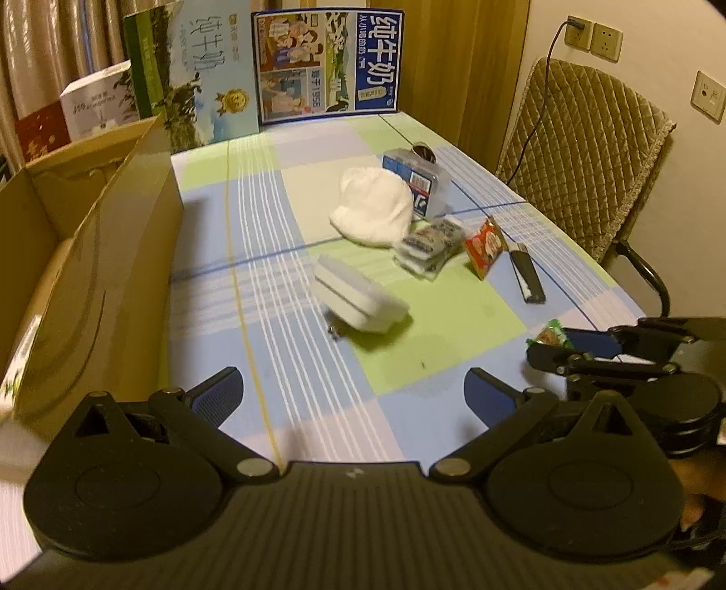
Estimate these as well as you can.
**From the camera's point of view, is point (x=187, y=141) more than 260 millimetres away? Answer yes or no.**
Yes.

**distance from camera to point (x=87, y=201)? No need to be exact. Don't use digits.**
Three hundred twelve millimetres.

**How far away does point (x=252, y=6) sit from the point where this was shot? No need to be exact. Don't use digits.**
Nine hundred sixty-three millimetres.

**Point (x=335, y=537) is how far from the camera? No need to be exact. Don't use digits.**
Forty-three millimetres.

